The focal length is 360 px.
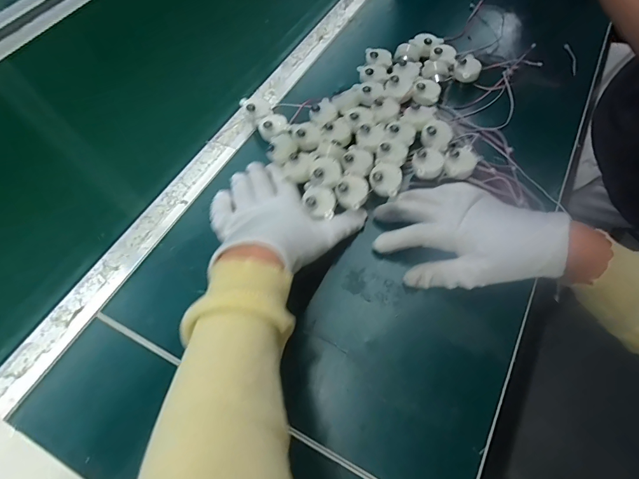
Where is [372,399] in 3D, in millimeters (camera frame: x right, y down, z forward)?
(45, 131, 292)

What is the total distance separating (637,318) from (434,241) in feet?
0.558

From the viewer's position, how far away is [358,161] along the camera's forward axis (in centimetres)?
36.8

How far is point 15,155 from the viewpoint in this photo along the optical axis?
2.338 ft

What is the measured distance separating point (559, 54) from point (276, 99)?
0.369 meters

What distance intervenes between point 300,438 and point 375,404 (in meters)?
0.064

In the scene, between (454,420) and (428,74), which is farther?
(428,74)

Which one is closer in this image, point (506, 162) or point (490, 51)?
point (506, 162)

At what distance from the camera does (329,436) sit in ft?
0.919

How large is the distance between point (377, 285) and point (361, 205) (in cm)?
7.9

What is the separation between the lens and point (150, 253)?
1.264 ft

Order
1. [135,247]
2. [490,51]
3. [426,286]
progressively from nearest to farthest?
[426,286] → [135,247] → [490,51]

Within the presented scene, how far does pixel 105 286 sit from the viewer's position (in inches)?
14.53

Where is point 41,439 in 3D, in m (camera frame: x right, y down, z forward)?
(-0.216, 0.157, 0.307)

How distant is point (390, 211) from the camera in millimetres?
342

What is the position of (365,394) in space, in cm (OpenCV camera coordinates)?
(3.9, 12.7, 29.4)

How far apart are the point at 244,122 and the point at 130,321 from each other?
0.255 metres

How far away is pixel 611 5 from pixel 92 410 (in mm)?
606

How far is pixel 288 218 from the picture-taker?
0.318 meters

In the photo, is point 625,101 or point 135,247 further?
point 625,101

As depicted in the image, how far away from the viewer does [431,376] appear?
0.291m

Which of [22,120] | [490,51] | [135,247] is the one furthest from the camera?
[22,120]

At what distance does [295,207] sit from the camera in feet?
1.119
